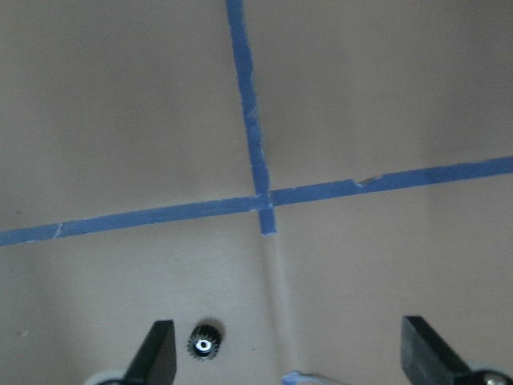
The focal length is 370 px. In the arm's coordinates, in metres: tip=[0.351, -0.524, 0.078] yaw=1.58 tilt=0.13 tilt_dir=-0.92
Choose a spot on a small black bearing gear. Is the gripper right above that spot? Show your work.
Small black bearing gear: at (203, 344)
Spot straight below the gripper: (289, 263)
Error right in the image ~ -0.059 m
Error up in the image ~ -0.058 m
Image right, in the arm's axes = (cos(yaw), sin(yaw)) = (cos(1.58), sin(1.58)) = (-0.009, 1.000)
Image up, in the arm's axes = (-sin(yaw), cos(yaw)) = (-1.000, -0.009)
Move = error right * image right + error up * image up = -0.059 * (-0.009, 1.000) + (-0.058) * (-1.000, -0.009) = (0.059, -0.058) m
New position = tip + move = (0.351, -0.524) + (0.059, -0.058) = (0.410, -0.582) m
Length of the move = sqrt(0.059**2 + (-0.058)**2) = 0.083 m
Lined up (within 0.02 m)? 0.083 >= 0.02, so no
